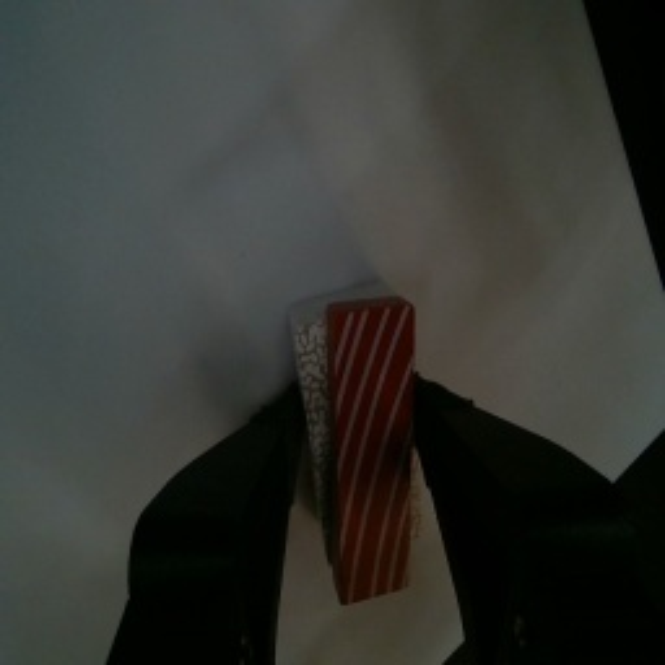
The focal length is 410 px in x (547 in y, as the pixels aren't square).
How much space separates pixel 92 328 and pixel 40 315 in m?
0.015

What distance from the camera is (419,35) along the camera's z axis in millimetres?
134

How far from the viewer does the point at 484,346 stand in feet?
0.553

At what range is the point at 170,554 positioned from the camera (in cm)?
7.0

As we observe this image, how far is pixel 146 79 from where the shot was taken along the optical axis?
12.0 cm

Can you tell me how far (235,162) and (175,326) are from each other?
0.046 metres

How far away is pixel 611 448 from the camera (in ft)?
0.656

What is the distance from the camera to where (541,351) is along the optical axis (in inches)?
6.92

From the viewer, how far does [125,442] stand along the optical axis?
144 mm

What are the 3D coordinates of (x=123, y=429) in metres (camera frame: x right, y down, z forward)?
(-0.074, 0.025, 0.143)

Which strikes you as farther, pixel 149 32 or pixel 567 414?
pixel 567 414

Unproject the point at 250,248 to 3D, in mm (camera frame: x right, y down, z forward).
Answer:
(-28, -22, 138)

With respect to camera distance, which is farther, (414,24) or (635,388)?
(635,388)

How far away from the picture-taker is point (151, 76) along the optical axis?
0.120 m

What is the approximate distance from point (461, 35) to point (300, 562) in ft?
0.535

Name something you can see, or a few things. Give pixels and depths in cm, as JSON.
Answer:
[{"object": "white mat", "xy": [157, 235], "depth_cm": 13.1}]

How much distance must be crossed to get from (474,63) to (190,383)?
0.427ft
